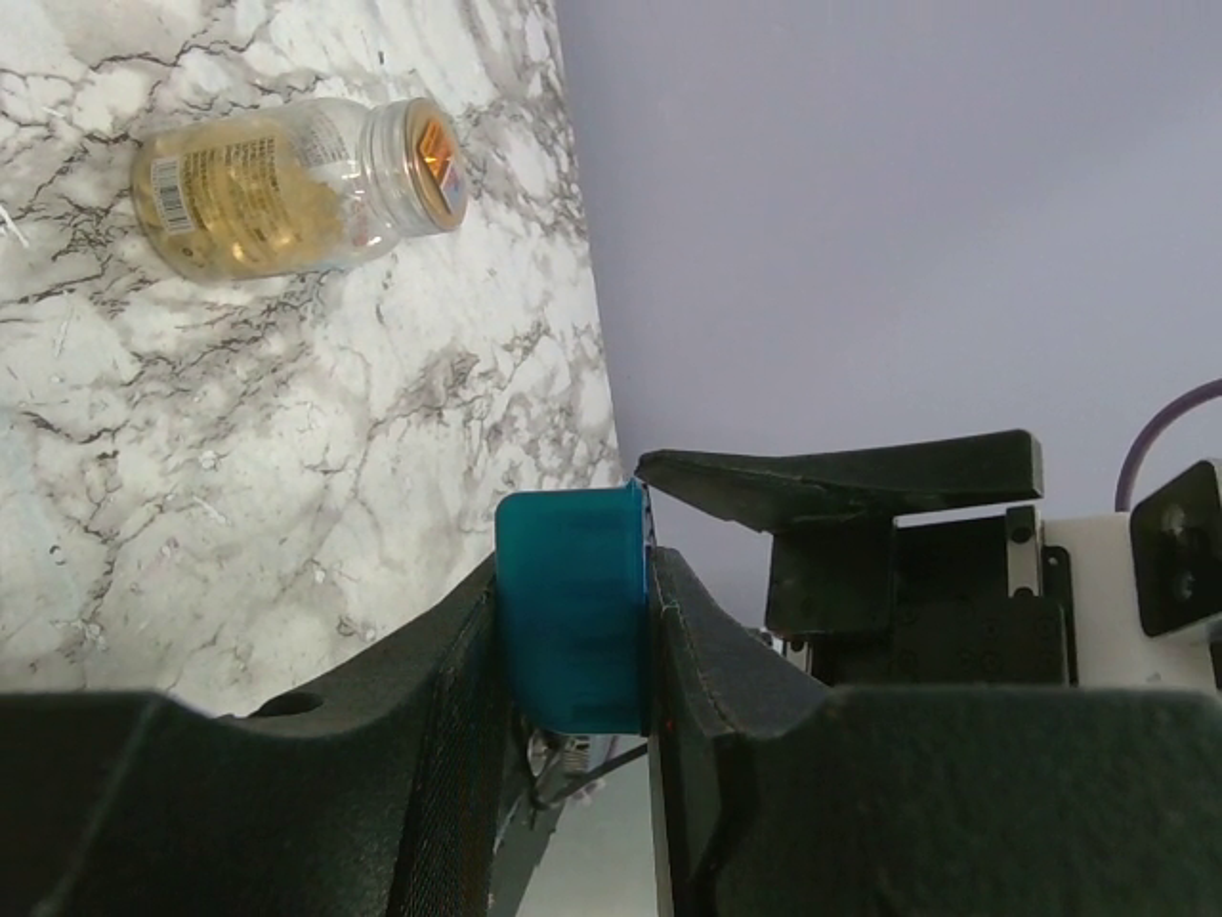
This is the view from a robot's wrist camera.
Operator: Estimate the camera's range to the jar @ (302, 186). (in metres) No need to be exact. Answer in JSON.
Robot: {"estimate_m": 0.22}
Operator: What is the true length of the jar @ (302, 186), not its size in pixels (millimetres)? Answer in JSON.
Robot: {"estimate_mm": 102}
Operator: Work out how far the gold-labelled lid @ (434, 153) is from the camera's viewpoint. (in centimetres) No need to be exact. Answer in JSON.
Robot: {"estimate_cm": 23}
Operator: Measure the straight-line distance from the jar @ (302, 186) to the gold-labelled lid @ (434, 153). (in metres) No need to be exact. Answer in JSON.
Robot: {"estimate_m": 0.04}
